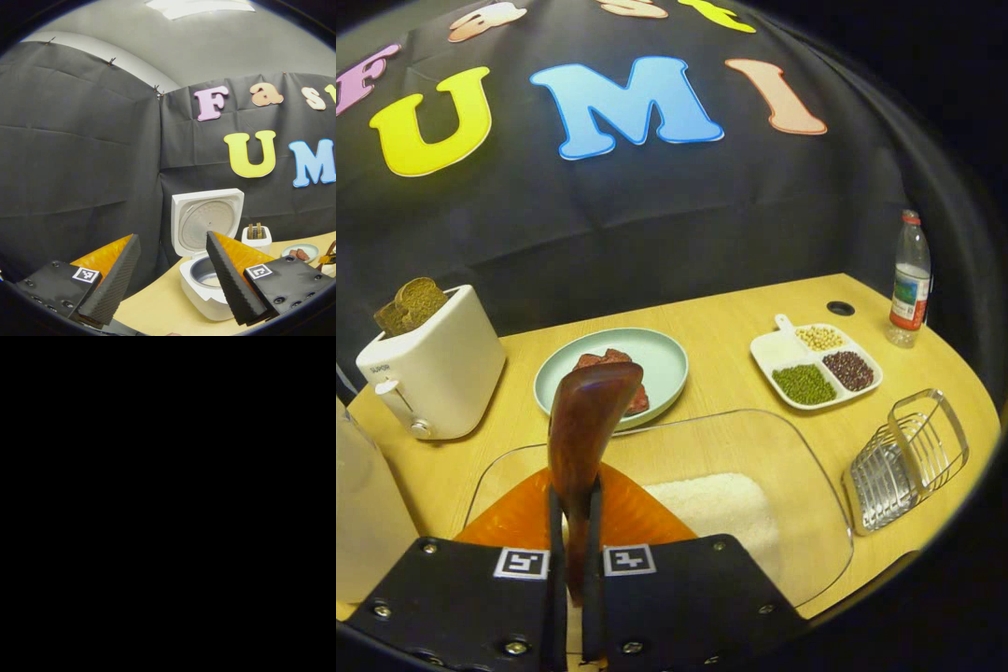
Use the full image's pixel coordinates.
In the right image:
[request] Depth of the wooden table seen at [718, 318] from the viewer? No need to be exact. Don't use digits.
[reply] Fifty-three centimetres
[request] Which is the far one, the dark wooden spoon seen at [589, 421] or point [569, 122]?
[reply] Point [569, 122]
[request] As seen in the photo, which lies farther from the camera: point [565, 121] or point [752, 427]?
[reply] Point [565, 121]
[request] distance from camera to point [460, 266]? No need to be exact. Don't use digits.
[reply] Fifty centimetres
[request] Which object, point [578, 436] or point [717, 301], has more distance to the camera?
[reply] Point [717, 301]
[request] What depth does the camera see point [695, 454] at? No need to be exact. Don't use digits.
[reply] Twenty-eight centimetres
[request] Give an estimate of the distance between the dark wooden spoon seen at [589, 421] and the wooden table seen at [718, 318]. No need to be exact. Don't use digits.
[reply] Forty-six centimetres
